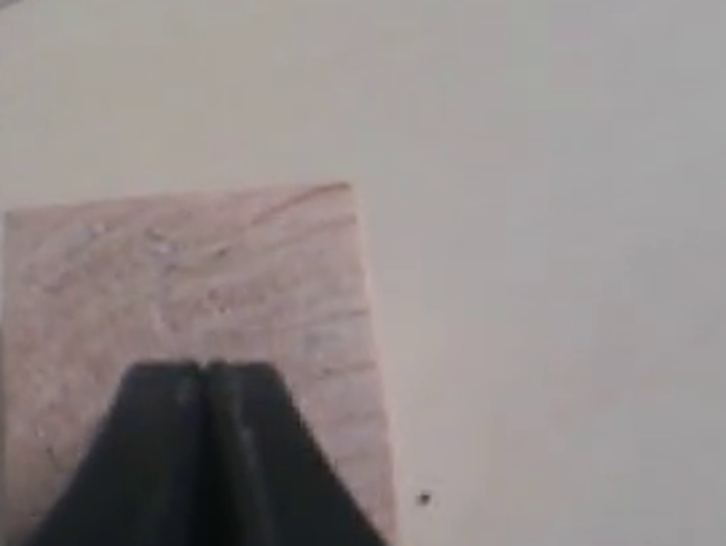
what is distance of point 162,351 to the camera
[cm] 13.8 cm
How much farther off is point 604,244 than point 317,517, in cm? 9.8 cm
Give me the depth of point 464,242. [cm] 18.9 cm
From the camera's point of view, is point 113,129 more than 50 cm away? no
